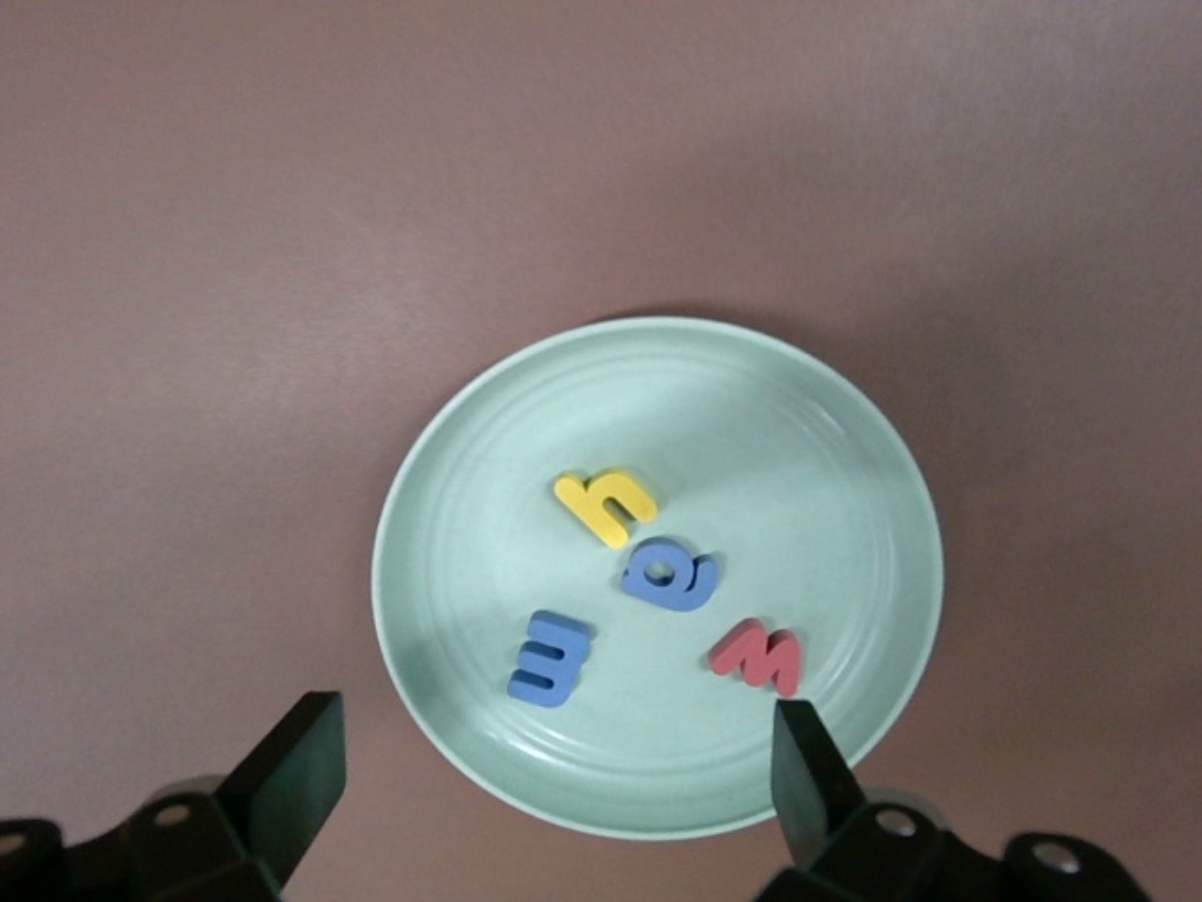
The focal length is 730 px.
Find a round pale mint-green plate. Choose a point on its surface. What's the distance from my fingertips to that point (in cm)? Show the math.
Where the fingertips would meet: pixel (561, 734), depth ≈ 16.4 cm
Round pale mint-green plate: pixel (774, 468), depth ≈ 26.3 cm
Ahead = object depth - fingertip depth = 26.3 - 16.4 = 9.9 cm
Right of the fingertips ≈ 7.1 cm
Down from the fingertips ≈ -5.9 cm
Straight-line distance = sqrt(ahead^2 + right^2 + down^2) = sqrt(9.9^2 + 7.1^2 + (-5.9)^2) = 13.5 cm
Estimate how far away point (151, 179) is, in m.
0.246
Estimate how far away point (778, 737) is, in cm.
14.5
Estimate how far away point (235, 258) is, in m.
0.253
